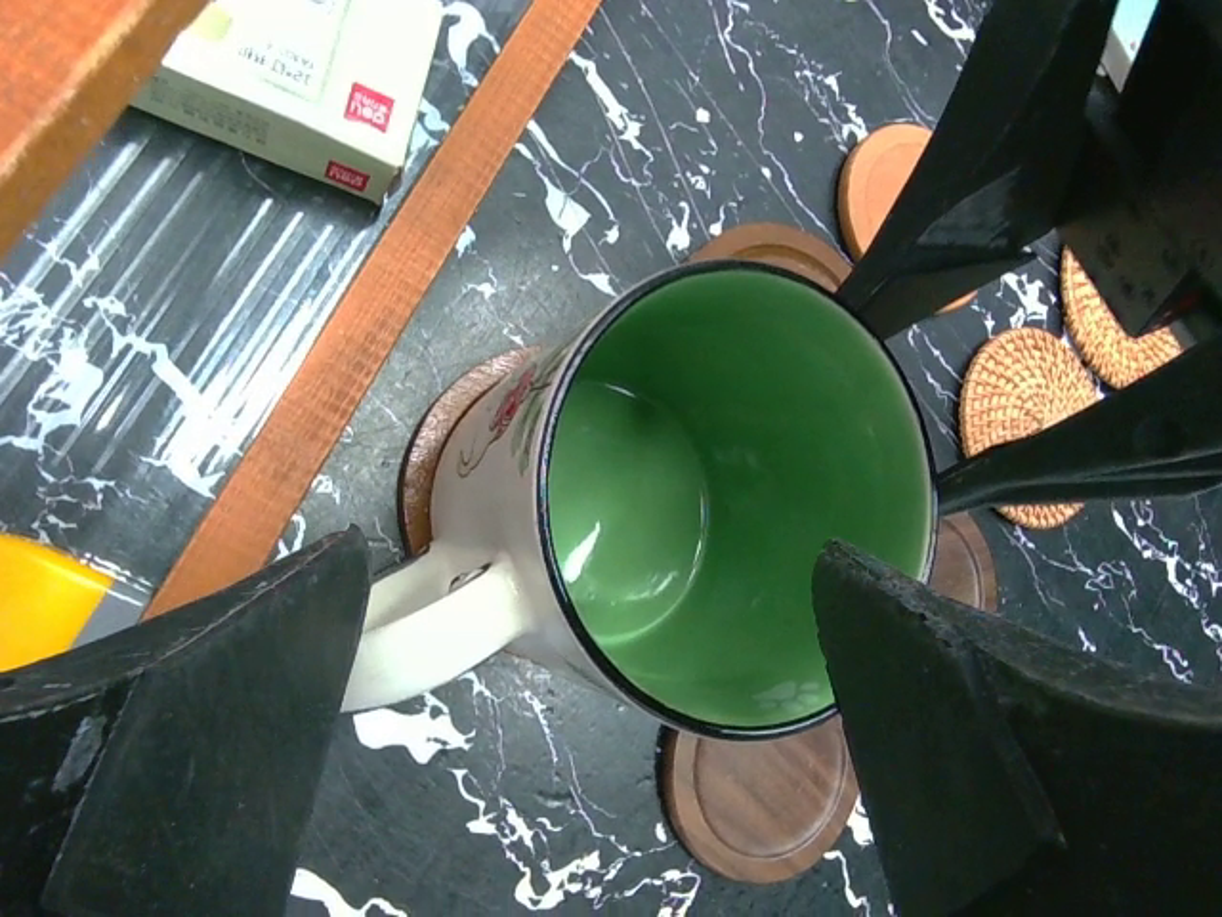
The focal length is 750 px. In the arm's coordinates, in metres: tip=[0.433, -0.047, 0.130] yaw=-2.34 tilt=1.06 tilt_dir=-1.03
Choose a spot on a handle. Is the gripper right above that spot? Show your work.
Handle: pixel (426, 635)
Going straight down, the gripper lands at: (456, 559)
Offset right in the image: about -0.031 m
Offset up in the image: about -0.014 m
Image right, in the arm's axes = (cos(yaw), sin(yaw)) = (cos(-2.34), sin(-2.34)) = (-0.696, -0.718)
Image up, in the arm's axes = (-sin(yaw), cos(yaw)) = (0.718, -0.696)
Move = offset right * image right + offset up * image up = -0.031 * (-0.696, -0.718) + (-0.014) * (0.718, -0.696) = (0.012, 0.032) m
New position = tip + move = (0.433, -0.047) + (0.012, 0.032) = (0.445, -0.015) m
Distance to move = sqrt(0.012^2 + 0.032^2) = 0.034 m
Lined up (within 0.02 m)? 0.034 >= 0.02, so no
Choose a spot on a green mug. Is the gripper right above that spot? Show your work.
Green mug: pixel (642, 495)
Going straight down, the gripper lands at: (456, 559)
Offset right in the image: about 0.053 m
Offset up in the image: about 0.020 m
Image right, in the arm's axes = (cos(yaw), sin(yaw)) = (cos(-2.34), sin(-2.34)) = (-0.696, -0.718)
Image up, in the arm's axes = (-sin(yaw), cos(yaw)) = (0.718, -0.696)
Move = offset right * image right + offset up * image up = 0.053 * (-0.696, -0.718) + 0.020 * (0.718, -0.696) = (-0.023, -0.052) m
New position = tip + move = (0.433, -0.047) + (-0.023, -0.052) = (0.410, -0.099) m
Distance to move = sqrt((-0.023)^2 + (-0.052)^2) = 0.057 m
Lined up (within 0.02 m)? 0.057 >= 0.02, so no
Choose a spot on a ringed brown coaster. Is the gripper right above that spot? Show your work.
Ringed brown coaster: pixel (1121, 358)
Going straight down, the gripper lands at: (456, 559)
Offset right in the image: about 0.349 m
Offset up in the image: about 0.105 m
Image right, in the arm's axes = (cos(yaw), sin(yaw)) = (cos(-2.34), sin(-2.34)) = (-0.696, -0.718)
Image up, in the arm's axes = (-sin(yaw), cos(yaw)) = (0.718, -0.696)
Move = offset right * image right + offset up * image up = 0.349 * (-0.696, -0.718) + 0.105 * (0.718, -0.696) = (-0.168, -0.324) m
New position = tip + move = (0.433, -0.047) + (-0.168, -0.324) = (0.265, -0.371) m
Distance to move = sqrt((-0.168)^2 + (-0.324)^2) = 0.365 m
Lined up (within 0.02 m)? 0.365 >= 0.02, so no
